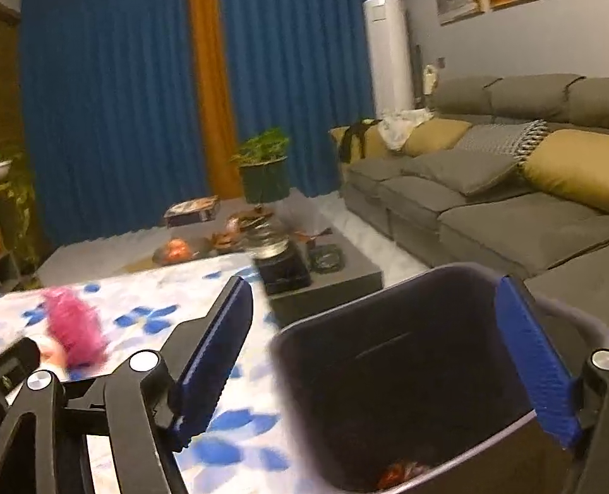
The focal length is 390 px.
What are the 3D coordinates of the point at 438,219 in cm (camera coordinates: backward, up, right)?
(-151.8, 10.7, 53.9)

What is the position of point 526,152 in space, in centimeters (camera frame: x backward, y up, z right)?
(-155.2, 41.4, 101.7)

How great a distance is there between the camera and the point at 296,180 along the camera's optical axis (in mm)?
3438

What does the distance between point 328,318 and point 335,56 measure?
3279 millimetres

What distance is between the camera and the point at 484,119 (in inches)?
86.00

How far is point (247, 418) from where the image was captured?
33.1 cm

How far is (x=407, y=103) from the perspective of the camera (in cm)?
306.3

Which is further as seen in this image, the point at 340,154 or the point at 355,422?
the point at 340,154

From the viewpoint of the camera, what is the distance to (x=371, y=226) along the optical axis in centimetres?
251.4

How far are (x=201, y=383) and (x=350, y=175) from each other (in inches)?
100.87

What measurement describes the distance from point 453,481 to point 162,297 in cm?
50.2

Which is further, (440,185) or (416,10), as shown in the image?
(416,10)

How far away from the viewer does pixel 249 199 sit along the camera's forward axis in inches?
57.01

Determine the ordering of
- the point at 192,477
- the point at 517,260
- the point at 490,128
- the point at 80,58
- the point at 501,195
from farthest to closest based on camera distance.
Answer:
the point at 80,58 > the point at 490,128 > the point at 501,195 > the point at 517,260 > the point at 192,477

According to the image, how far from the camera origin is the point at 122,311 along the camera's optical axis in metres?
0.549

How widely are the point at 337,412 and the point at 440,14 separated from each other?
3.144 meters

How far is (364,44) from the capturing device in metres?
3.170
